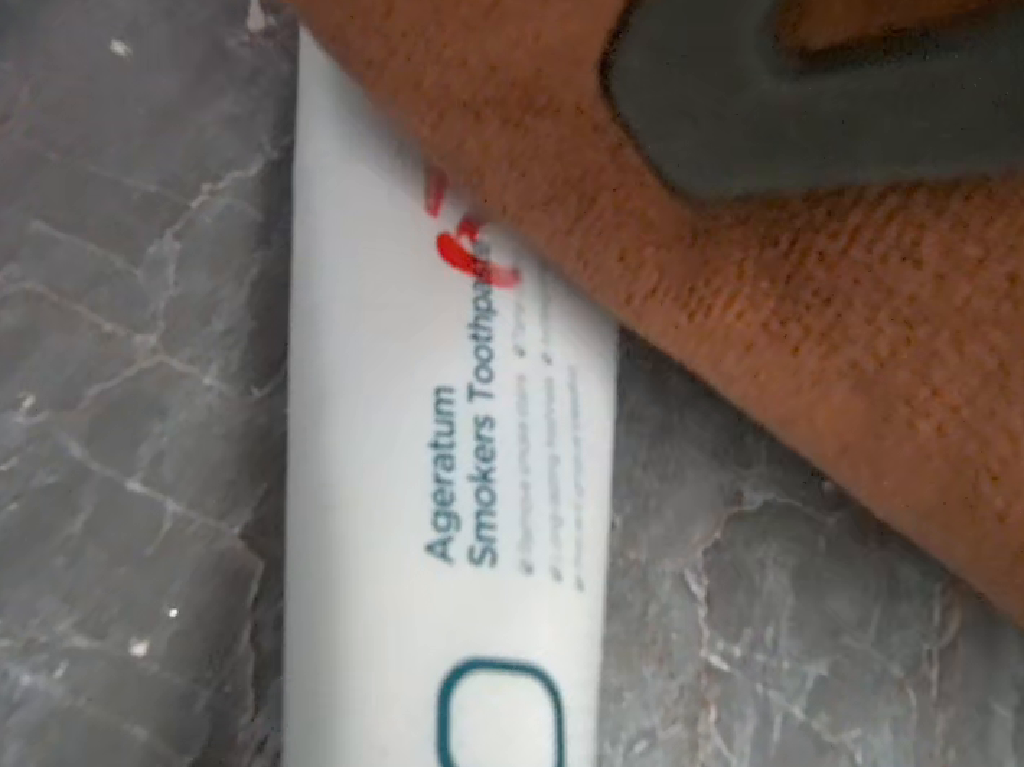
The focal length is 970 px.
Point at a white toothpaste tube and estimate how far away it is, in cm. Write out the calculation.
Location: (453, 353)
Opposite edges: (284, 664), (598, 673)
Size in pixels = sqrt((598 - 284)^2 + (673 - 664)^2) = 314 px
True size ≈ 3.0 cm
Depth = focal length * true size / size in pixels = 970 * 3.0 / 314 = 9.3 cm
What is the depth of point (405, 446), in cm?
9.4
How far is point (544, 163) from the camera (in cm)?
9.5
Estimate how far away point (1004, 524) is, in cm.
9.6
